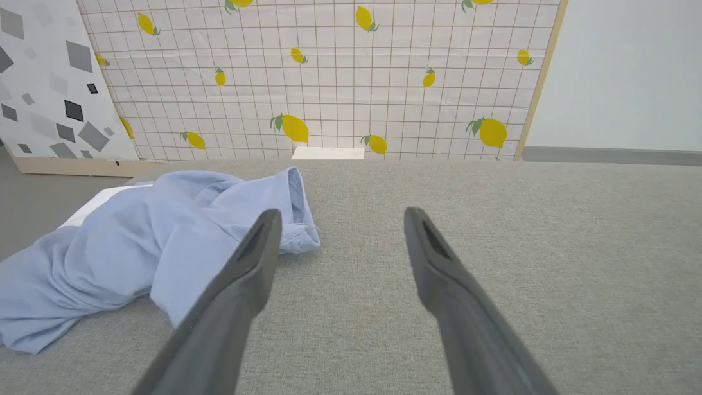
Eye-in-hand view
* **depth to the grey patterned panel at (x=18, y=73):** 86.0 centimeters
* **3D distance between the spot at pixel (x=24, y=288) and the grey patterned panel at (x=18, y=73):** 111.0 centimeters
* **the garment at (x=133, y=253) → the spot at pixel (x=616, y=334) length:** 35.4 centimeters
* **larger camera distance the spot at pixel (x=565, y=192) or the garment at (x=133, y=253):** the spot at pixel (x=565, y=192)
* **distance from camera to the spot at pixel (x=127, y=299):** 23.2 centimeters
